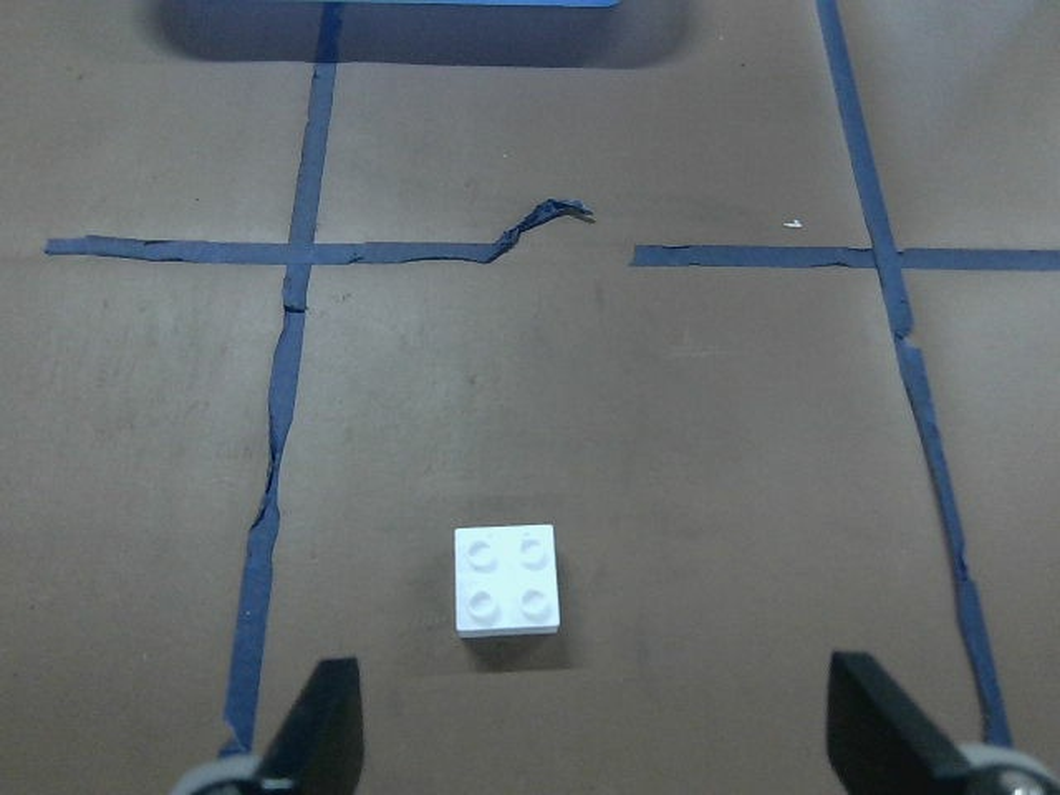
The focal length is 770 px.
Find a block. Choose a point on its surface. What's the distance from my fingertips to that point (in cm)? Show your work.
Where the fingertips would meet: at (591, 680), depth ~ 16.0 cm
Block: at (505, 563), depth ~ 24.1 cm
Forward = object depth - fingertip depth = 24.1 - 16.0 = 8.1 cm
Right of the fingertips ~ -2.2 cm
Down from the fingertips ~ -0.6 cm
Total distance = sqrt(forward**2 + right**2 + down**2) = sqrt(8.1**2 + (-2.2)**2 + (-0.6)**2) = 8.4 cm
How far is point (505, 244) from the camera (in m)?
0.311
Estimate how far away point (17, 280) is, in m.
0.301
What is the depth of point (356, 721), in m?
0.143
